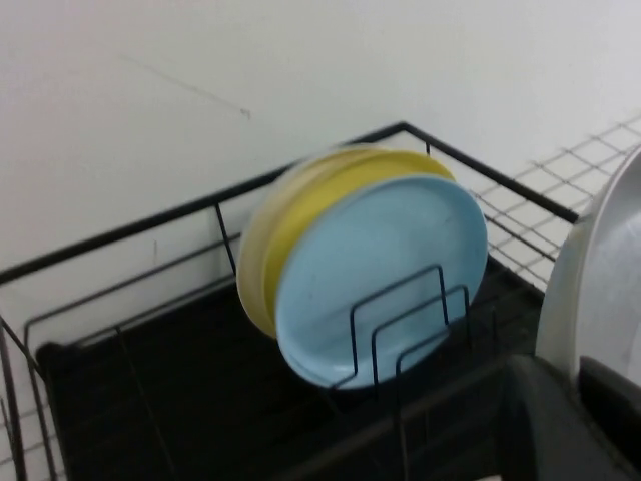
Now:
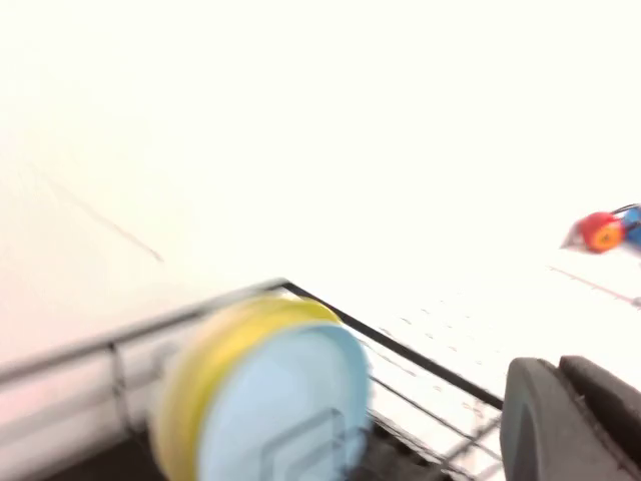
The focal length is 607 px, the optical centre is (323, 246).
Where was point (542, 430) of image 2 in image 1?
on the gripper
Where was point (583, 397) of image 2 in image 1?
on the gripper
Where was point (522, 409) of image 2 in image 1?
on the gripper
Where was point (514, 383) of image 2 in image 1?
on the gripper
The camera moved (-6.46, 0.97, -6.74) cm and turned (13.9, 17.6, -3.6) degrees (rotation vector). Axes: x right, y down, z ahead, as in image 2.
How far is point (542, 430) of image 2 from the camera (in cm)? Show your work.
Match in image 1: it moves with the camera, so can't triangulate
Estimated depth ~ 8.6 cm
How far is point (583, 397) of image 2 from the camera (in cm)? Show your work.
Match in image 1: it moves with the camera, so can't triangulate
Estimated depth ~ 9.9 cm
